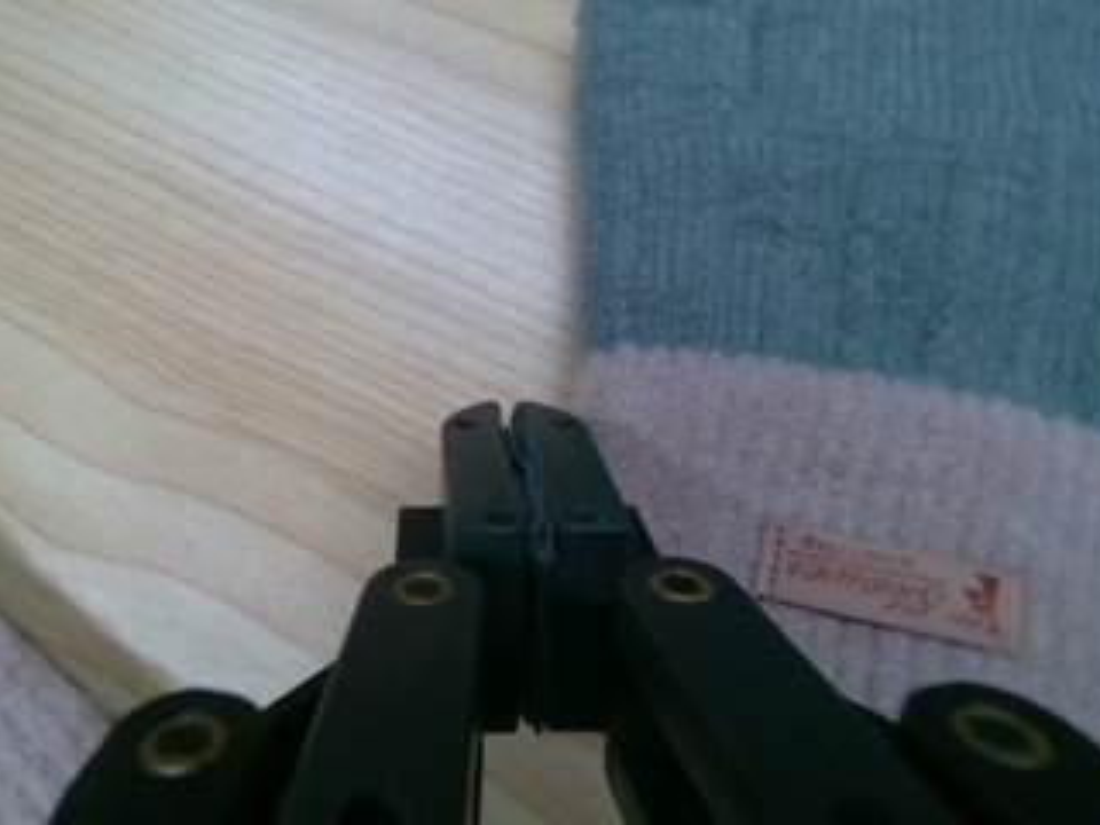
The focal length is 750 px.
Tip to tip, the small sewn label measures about 1.2 inches.
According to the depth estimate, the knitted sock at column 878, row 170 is 4.1 inches from the camera.
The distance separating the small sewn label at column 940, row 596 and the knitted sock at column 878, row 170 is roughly 2.3 inches.
